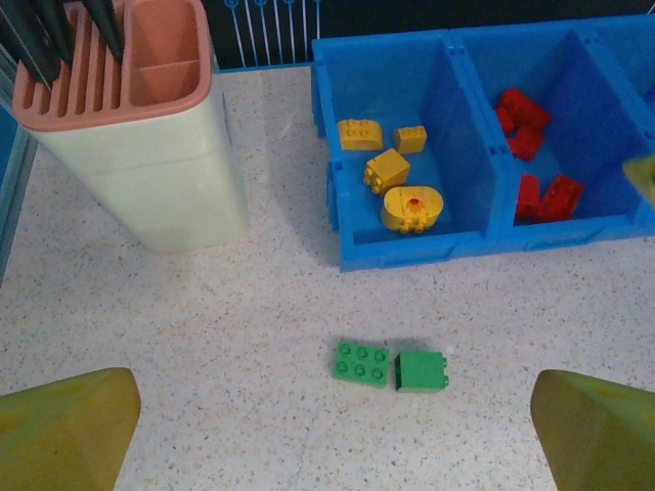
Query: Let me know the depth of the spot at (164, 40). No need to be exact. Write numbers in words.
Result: Thirty-four centimetres
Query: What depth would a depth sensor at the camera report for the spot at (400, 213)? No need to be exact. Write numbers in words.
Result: Forty-two centimetres
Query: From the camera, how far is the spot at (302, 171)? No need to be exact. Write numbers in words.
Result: Forty-nine centimetres
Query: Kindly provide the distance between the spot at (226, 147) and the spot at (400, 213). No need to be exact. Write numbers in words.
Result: Nineteen centimetres
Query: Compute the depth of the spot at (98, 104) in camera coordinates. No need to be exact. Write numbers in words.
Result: Twenty-seven centimetres
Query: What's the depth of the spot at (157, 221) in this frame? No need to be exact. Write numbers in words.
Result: Thirty-seven centimetres
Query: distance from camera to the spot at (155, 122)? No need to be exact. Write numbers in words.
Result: Twenty-six centimetres
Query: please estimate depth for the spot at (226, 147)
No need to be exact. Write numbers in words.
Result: Thirty-three centimetres
